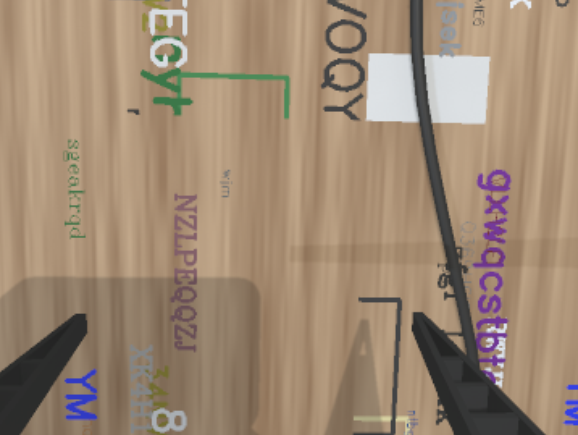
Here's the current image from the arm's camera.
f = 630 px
camera-to-point at (449, 33) distance: 20.9 cm
the point at (146, 356) depth estimate: 23.3 cm
the point at (247, 8) z distance from camera: 20.7 cm
